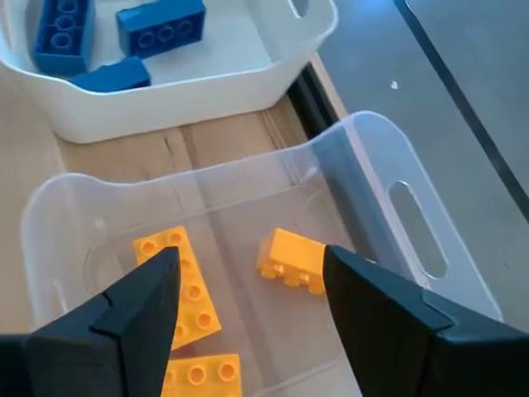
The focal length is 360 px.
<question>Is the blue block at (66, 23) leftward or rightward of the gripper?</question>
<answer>Left</answer>
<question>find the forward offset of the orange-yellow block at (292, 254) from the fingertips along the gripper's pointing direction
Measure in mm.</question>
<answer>About 87 mm</answer>
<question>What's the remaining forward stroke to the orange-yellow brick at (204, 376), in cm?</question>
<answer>About 4.4 cm</answer>
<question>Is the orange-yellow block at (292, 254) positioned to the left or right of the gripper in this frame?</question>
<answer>Right</answer>
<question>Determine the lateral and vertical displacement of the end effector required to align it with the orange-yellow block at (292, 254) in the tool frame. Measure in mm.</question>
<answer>Right: 31 mm; down: 47 mm</answer>
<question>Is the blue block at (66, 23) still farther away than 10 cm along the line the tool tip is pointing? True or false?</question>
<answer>True</answer>
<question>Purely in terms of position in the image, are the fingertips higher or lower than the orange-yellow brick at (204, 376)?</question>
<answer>Higher</answer>
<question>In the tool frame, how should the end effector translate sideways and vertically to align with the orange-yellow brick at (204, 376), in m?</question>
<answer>Left: 0.019 m; down: 0.094 m</answer>
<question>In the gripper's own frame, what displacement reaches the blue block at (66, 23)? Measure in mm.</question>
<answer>Left: 121 mm; up: 85 mm; forward: 187 mm</answer>
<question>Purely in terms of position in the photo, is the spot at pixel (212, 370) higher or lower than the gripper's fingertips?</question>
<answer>Lower</answer>
